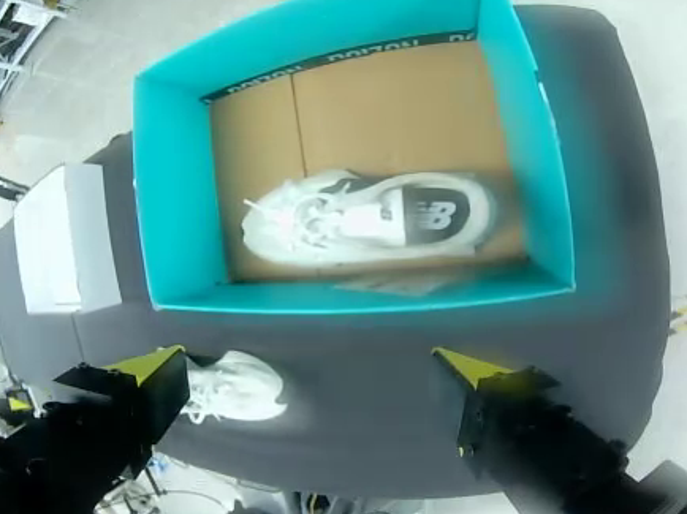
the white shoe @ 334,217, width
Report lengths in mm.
78
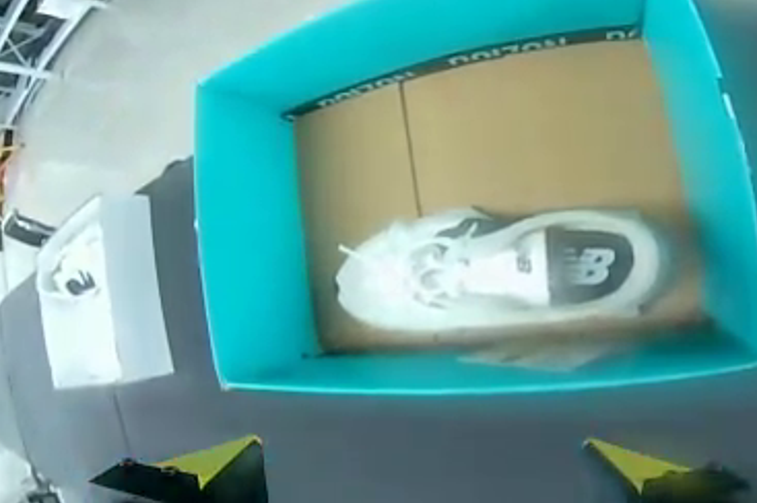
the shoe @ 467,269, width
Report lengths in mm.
77
